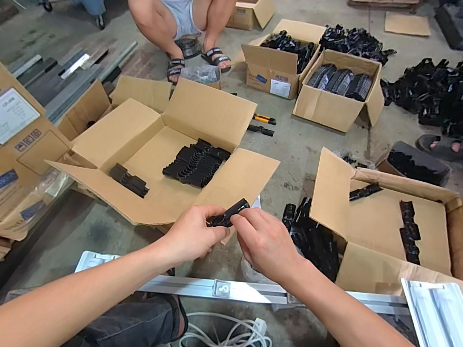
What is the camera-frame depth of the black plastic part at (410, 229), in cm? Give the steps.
Opposite edges: (402, 200), (416, 264)
Physical span across the line of sight ≈ 20.2 cm
Apparent span = √((416 − 402)² + (264 − 200)²) = 66 px
Focal length ≈ 220 px
Depth = focal length × physical span / apparent span = 220 × 20.2 / 66 = 67.3 cm
